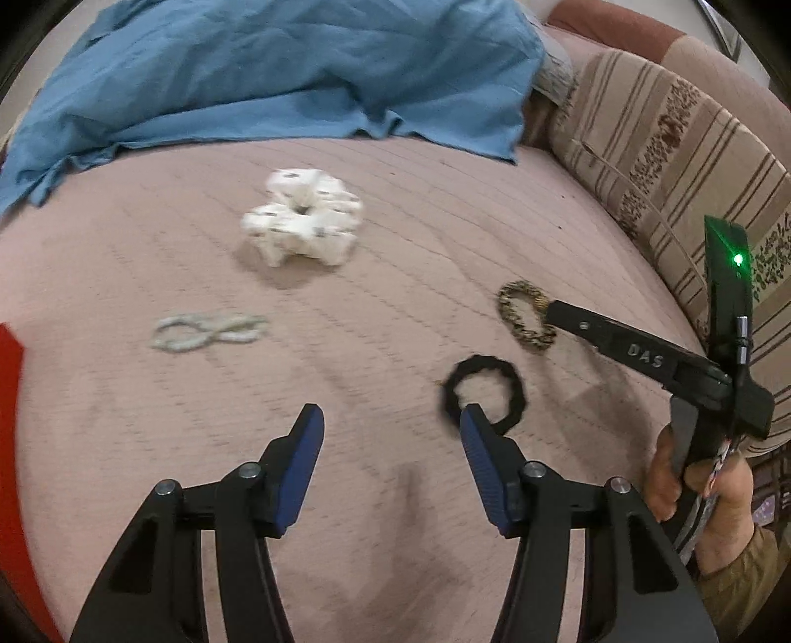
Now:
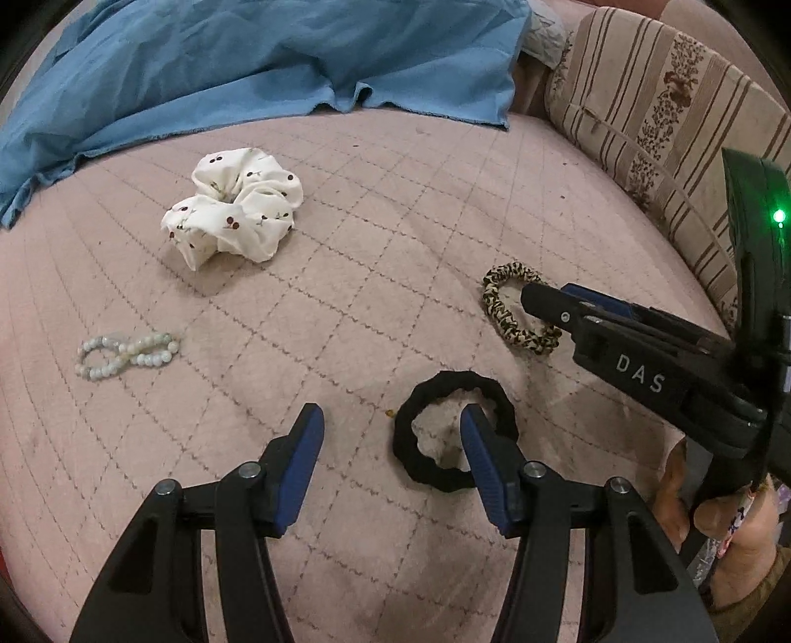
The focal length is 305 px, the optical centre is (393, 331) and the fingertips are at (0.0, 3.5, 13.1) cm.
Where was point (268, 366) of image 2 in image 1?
[344, 346]
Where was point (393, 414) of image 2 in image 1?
[439, 383]
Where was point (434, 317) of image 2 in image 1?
[464, 317]
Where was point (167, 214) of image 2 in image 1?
[250, 216]
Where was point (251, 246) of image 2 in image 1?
[328, 252]
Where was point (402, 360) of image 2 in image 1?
[443, 346]
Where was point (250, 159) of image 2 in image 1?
[318, 179]
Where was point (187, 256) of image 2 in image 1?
[270, 254]
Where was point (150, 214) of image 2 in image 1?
[216, 212]
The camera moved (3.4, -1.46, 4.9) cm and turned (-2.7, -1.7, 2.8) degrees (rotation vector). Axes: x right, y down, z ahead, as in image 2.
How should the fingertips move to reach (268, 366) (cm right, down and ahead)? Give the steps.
Match in image 1: (344, 346)
Lens distortion: too large to triangulate
Depth ≈ 12.9 cm
Right of the camera ≈ -5.6 cm
Down from the camera ≈ 1.6 cm
From the fingertips = (right, down, depth) - fingertips = (-5.6, 1.6, 12.9) - (0.0, 3.5, 13.1) = (-5.6, -1.9, -0.2) cm
Between the fingers? no
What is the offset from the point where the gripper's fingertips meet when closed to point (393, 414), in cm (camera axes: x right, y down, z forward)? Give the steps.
Match in image 1: (439, 383)
Lens distortion: small
Corrected for the turn = (439, 383) rotated by (2.7, 1.7, -2.8) degrees = (450, 366)
Shift in x = 450 - 393 = 57 px
Pixels from centre = 450 - 393 = 57 px
Depth = (focal length × move right - pixels from centre × move ahead) / shift = (305 × 3.4 - 57 × 4.9) / 57 = (1037 - 279.3) / 57 = 757.7 / 57 = 13.3 cm
Right of the camera = (x - centre x) × depth / focal length = (393 - 393) × 13.3 / 305 = 0.0 cm
Down from the camera = (y - centre y) × depth / focal length = (414 - 331) × 13.3 / 305 = 3.6 cm
From the fingertips = (right, down, depth) - fingertips = (0.0, 3.6, 13.3) - (0.0, 3.5, 13.1) = (0.0, 0.1, 0.2) cm
Between the fingers? yes
